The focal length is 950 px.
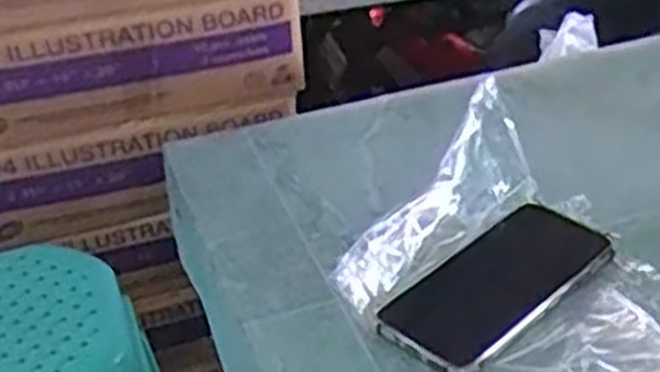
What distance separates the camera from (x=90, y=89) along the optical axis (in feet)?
4.066

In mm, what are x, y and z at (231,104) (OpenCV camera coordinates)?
(-131, -109, 1316)

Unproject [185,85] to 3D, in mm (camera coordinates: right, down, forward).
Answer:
(-186, -129, 1278)

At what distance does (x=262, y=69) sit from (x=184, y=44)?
11.2 cm

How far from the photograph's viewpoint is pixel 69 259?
45.21 inches

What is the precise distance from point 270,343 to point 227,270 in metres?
0.088

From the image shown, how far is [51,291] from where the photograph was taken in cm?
108.7

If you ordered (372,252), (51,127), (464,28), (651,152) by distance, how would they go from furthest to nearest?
(464,28), (51,127), (651,152), (372,252)

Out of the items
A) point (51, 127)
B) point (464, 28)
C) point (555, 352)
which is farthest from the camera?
point (464, 28)

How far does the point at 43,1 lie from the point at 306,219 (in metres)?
0.617

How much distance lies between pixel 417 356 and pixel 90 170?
783mm

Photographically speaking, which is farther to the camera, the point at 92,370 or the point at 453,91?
the point at 92,370

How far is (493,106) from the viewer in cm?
75.0

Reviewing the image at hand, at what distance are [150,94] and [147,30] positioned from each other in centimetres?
8.1

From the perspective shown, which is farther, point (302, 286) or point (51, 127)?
point (51, 127)

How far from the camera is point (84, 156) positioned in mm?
1263

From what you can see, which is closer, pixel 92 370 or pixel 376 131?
pixel 376 131

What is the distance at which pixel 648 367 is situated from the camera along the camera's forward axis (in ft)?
1.816

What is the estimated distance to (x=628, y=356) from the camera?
56.2cm

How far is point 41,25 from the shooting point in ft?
3.935

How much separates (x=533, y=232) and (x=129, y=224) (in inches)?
29.54

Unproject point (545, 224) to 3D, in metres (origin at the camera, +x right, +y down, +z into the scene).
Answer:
(0.158, 0.028, 0.688)

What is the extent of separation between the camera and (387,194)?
75.7 centimetres
